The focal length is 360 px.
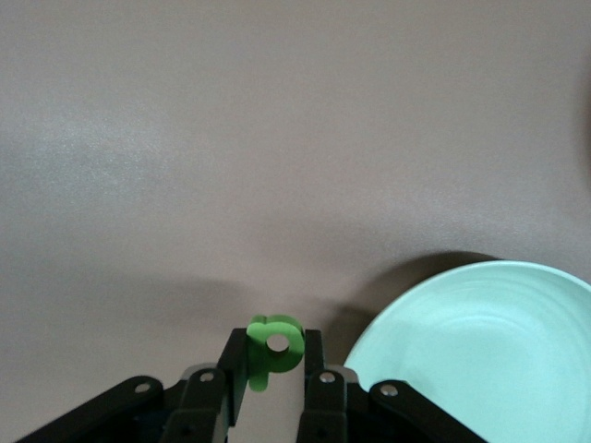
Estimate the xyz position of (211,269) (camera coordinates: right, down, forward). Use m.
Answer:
(-0.052, 0.026, 0.217)

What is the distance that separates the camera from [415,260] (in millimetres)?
225

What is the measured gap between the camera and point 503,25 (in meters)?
0.220

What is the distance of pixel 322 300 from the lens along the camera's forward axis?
0.731ft

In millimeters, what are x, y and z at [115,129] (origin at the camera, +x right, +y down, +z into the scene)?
(-107, -56, 208)

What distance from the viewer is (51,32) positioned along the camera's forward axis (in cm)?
20.3

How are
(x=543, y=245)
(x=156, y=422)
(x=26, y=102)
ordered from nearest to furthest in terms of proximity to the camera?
1. (x=156, y=422)
2. (x=26, y=102)
3. (x=543, y=245)

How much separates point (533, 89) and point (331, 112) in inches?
5.10

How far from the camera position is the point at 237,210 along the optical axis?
216mm

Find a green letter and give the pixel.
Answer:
[273, 349]

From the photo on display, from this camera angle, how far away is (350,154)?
0.218 m

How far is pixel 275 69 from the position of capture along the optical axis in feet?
0.697

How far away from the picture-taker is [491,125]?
22.3cm

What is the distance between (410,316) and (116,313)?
17.7cm

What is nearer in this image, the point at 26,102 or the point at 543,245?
the point at 26,102

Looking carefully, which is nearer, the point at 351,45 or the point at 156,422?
the point at 156,422

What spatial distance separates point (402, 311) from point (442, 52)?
0.160 meters

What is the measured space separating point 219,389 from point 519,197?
0.214 m
